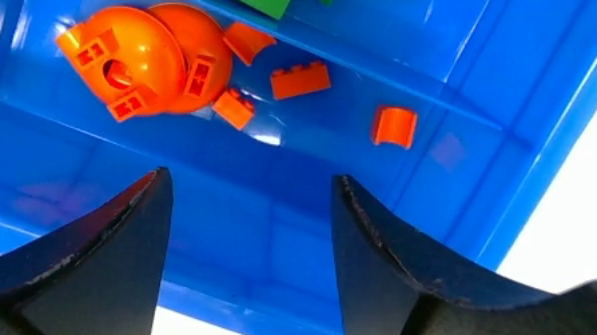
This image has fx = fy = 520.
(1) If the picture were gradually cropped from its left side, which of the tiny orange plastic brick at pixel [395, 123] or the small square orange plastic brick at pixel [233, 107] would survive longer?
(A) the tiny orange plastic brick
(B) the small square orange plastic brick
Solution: A
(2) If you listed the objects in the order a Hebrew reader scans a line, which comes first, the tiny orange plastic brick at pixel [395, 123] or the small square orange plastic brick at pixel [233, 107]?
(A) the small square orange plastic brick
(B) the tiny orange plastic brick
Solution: B
